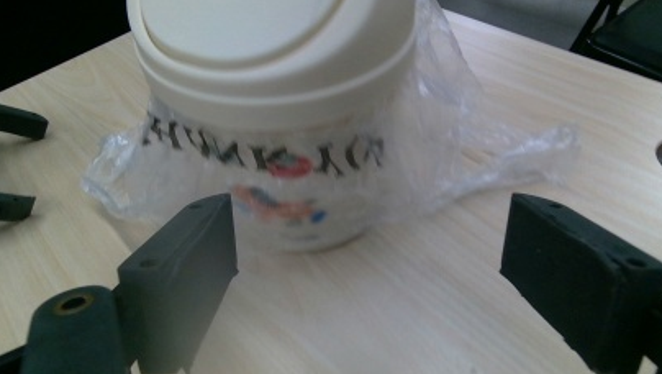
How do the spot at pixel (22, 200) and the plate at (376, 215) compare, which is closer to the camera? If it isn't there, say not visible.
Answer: not visible
